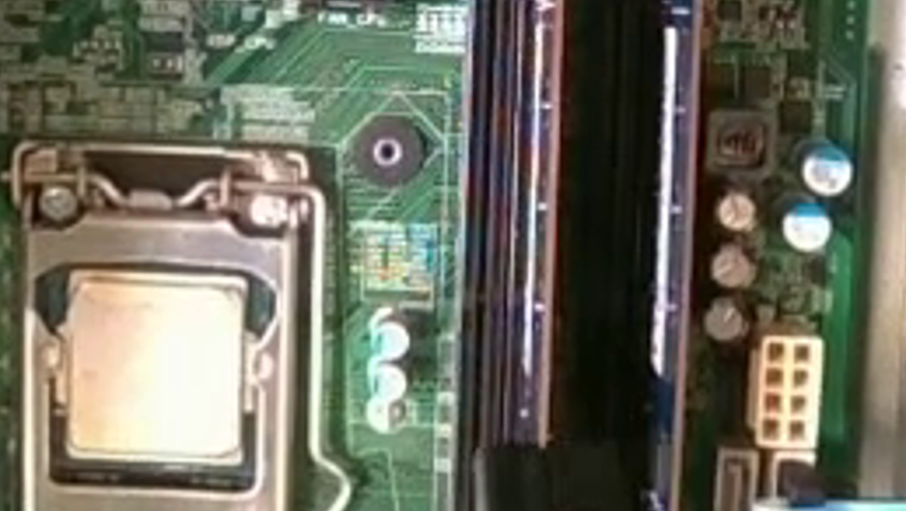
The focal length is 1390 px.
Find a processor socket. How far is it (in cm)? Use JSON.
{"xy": [173, 285], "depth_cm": 23.3}
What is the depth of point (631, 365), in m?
0.218
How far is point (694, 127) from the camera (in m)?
0.210
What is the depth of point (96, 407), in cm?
23.4
